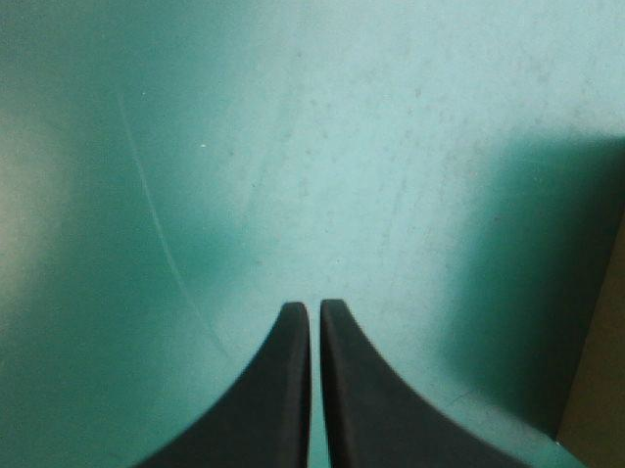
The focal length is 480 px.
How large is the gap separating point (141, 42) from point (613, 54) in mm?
246

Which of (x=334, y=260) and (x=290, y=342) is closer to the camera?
(x=290, y=342)

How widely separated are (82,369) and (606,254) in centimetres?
27.3

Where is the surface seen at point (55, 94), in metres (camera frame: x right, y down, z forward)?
(-0.100, -0.055, 0.187)

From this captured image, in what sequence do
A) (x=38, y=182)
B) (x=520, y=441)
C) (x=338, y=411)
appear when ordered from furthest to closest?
1. (x=520, y=441)
2. (x=38, y=182)
3. (x=338, y=411)

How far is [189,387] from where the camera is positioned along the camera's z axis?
215mm

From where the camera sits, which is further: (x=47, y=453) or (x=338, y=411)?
(x=47, y=453)

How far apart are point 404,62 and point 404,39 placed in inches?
0.41

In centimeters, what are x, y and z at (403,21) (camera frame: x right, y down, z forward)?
(4.3, -10.1, 22.6)

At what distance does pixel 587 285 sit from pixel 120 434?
0.249m

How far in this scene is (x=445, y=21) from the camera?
0.765 feet

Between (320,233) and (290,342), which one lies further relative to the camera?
(320,233)

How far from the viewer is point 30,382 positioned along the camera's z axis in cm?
19.6

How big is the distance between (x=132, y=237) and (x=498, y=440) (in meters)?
0.215

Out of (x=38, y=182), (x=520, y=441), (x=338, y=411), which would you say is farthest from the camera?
(x=520, y=441)

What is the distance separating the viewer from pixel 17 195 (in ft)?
0.614

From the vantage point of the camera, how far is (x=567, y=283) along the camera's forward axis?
27.1cm

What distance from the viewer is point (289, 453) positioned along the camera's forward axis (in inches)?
2.46

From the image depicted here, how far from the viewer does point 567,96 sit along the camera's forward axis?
0.259m

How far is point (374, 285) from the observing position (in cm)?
23.6

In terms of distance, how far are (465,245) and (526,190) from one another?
46 mm

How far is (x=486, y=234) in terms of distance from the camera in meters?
0.252

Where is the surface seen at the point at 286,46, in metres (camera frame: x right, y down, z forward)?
(-0.012, -0.083, 0.212)
